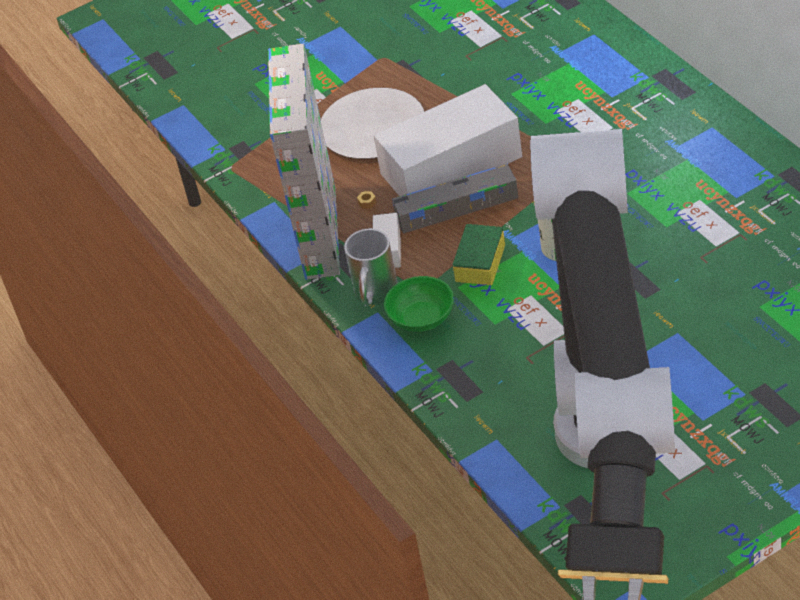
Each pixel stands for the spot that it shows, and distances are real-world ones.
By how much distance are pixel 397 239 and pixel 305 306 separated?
3.298ft

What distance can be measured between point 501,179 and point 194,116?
1.947 feet

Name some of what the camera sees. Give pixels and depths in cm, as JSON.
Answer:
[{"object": "nut", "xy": [368, 198], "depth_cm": 311.8}, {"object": "sponge", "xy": [479, 254], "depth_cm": 294.3}]

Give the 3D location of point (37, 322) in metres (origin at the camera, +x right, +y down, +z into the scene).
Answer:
(-0.695, 0.043, 3.731)

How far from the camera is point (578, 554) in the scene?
224.8cm

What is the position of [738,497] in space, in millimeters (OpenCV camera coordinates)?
(454, 265, 2610)

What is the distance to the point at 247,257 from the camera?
13.451ft

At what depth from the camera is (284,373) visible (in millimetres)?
3853

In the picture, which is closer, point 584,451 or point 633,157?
point 584,451

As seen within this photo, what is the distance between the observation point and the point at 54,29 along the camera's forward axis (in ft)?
15.607

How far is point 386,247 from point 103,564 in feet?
3.373

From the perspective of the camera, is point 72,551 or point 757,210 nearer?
point 757,210

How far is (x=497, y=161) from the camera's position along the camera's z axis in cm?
311.9

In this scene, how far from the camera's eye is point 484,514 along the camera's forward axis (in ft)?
11.618

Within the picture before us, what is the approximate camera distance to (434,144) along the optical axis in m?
3.062

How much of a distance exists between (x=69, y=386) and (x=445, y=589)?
2.843ft

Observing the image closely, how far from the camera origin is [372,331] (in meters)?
2.916

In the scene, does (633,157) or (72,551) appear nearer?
(633,157)
